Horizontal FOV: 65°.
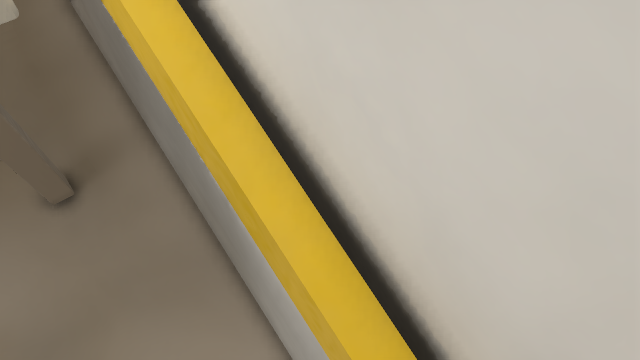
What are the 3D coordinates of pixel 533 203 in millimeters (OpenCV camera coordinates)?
(87, 10, 204)

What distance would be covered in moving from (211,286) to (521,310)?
1050mm

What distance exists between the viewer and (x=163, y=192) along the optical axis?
49.86 inches

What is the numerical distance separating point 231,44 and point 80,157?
988 millimetres

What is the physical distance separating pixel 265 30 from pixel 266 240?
159mm

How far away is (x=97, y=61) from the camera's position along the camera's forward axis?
134.3 centimetres

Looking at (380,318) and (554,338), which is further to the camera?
(380,318)

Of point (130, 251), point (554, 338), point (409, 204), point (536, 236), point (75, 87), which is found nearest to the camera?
point (536, 236)

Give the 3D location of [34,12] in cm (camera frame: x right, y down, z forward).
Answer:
(-77.0, -45.2, 135.2)

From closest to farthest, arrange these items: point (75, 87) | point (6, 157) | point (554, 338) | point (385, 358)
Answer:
point (554, 338), point (385, 358), point (6, 157), point (75, 87)

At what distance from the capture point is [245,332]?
1.199m

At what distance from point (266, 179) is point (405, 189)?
12.9 cm

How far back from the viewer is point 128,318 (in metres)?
1.160

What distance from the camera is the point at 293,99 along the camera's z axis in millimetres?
365

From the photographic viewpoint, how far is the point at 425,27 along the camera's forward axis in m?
0.205

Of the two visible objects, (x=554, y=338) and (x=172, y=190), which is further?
(x=172, y=190)

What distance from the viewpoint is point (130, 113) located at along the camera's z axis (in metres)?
1.315

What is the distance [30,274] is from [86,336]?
19.4 centimetres

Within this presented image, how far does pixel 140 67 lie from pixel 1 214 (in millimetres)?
579

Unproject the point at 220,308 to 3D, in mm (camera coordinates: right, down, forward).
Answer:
(-239, 309, 1205)

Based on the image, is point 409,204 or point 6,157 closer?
point 409,204

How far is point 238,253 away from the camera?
106.0 centimetres

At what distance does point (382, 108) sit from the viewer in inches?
10.48
